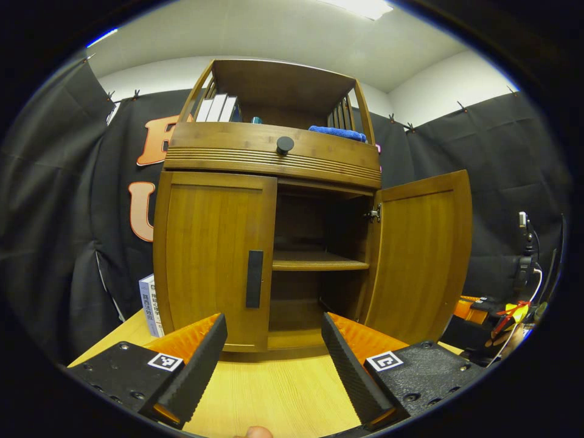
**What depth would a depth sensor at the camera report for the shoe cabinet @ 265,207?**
approx. 42.8 centimeters

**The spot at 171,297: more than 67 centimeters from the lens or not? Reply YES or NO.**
NO

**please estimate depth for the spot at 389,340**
approx. 9.0 centimeters

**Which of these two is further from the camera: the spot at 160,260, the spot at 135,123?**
the spot at 135,123

